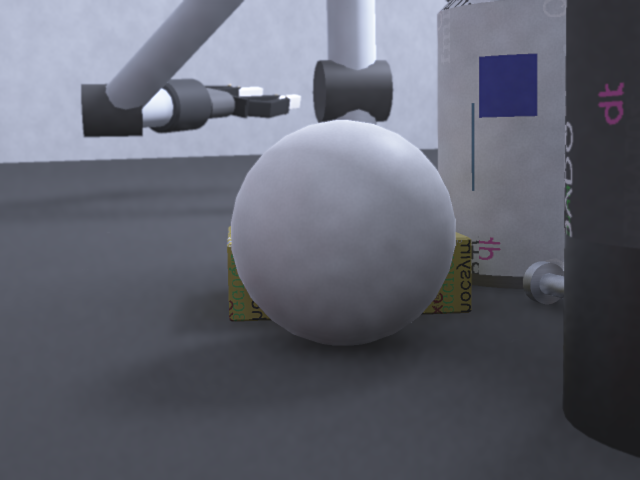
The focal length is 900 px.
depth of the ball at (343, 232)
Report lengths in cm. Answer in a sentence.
It's about 23.7 cm away.
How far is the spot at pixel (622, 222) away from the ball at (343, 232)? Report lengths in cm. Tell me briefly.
Straight line: 8.3 cm.
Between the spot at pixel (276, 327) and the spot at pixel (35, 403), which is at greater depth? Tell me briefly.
The spot at pixel (276, 327), by depth.
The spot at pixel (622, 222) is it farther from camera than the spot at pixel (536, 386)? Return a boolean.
False
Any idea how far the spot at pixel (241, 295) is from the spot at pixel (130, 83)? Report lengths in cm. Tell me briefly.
Looks like 63.8 cm.
